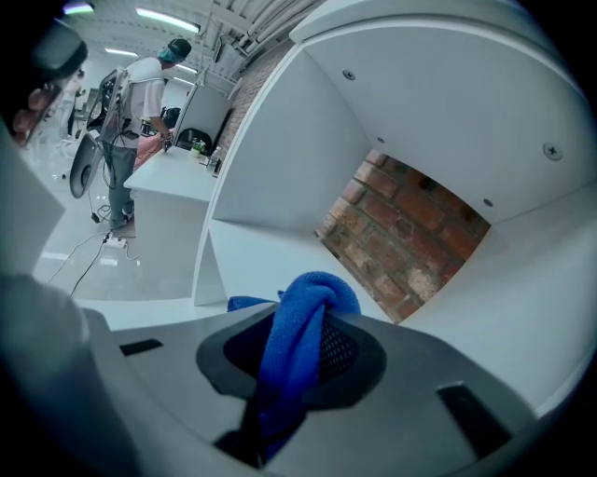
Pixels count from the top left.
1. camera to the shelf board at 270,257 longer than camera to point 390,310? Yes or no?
No.
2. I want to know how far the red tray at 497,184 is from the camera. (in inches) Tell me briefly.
I'd need a view that shows the red tray, and this one doesn't.
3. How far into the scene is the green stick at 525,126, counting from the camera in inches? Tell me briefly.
I don't see the green stick anywhere in the frame.
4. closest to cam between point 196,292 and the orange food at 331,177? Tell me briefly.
This photo doesn't show any orange food.
